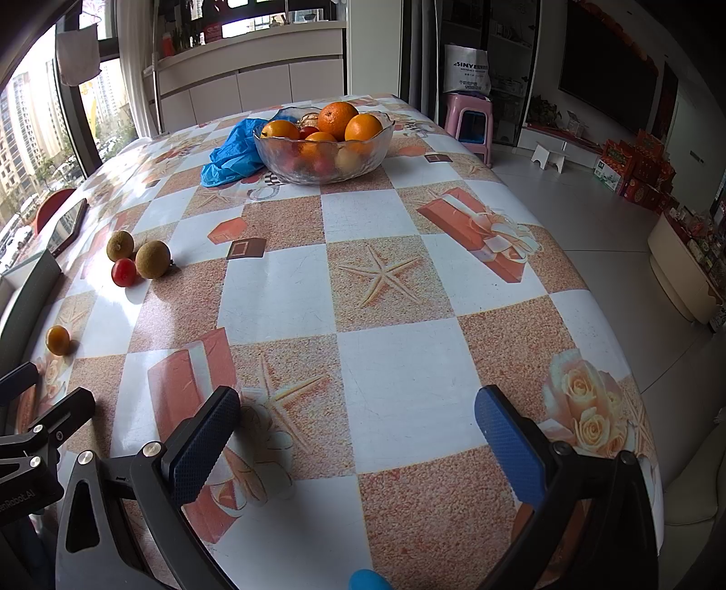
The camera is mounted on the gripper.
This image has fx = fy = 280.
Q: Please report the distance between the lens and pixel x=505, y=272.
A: 6.0 inches
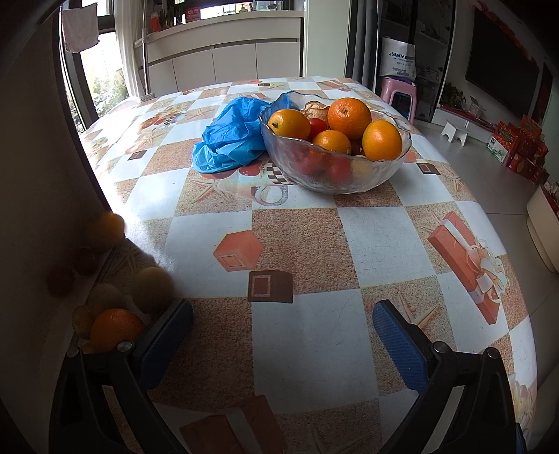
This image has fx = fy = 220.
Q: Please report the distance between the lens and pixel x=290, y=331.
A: 4.2 inches
